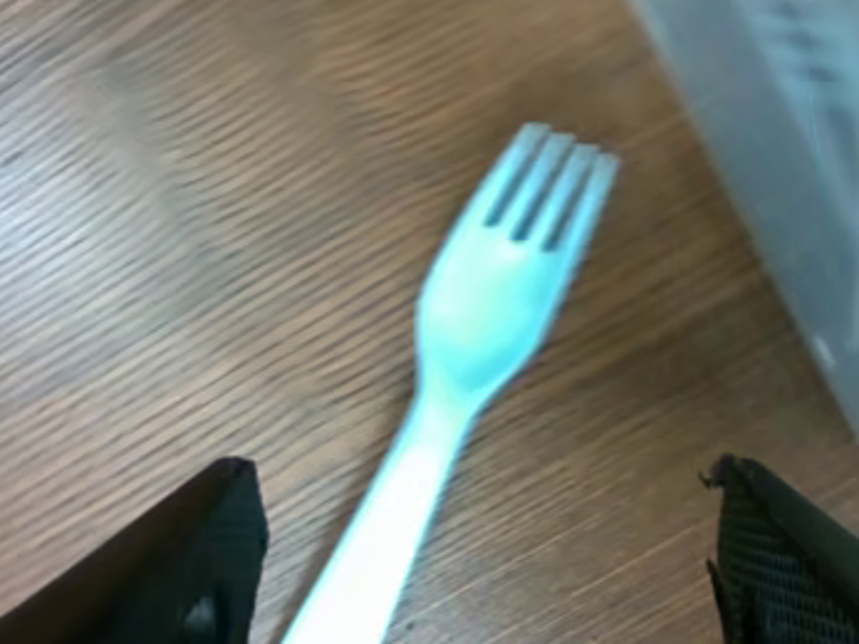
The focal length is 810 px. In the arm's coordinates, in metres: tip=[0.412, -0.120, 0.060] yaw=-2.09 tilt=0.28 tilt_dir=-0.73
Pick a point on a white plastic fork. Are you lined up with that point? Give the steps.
White plastic fork: pixel (511, 251)
Where the gripper would land: (470, 320)
Offset right in the image: about 0.008 m
Offset up in the image: about 0.014 m
Image right, in the arm's axes = (cos(yaw), sin(yaw)) = (cos(-2.09), sin(-2.09)) = (-0.496, -0.868)
Image up, in the arm's axes = (-sin(yaw), cos(yaw)) = (0.868, -0.496)
Move = offset right * image right + offset up * image up = 0.008 * (-0.496, -0.868) + 0.014 * (0.868, -0.496) = (0.008, -0.014) m
Target = tip + move = (0.412, -0.120) + (0.008, -0.014) = (0.420, -0.134) m
Distance to move = sqrt(0.008^2 + (-0.014)^2) = 0.016 m
Lined up (within 0.02 m)? 0.016 < 0.02, so yes
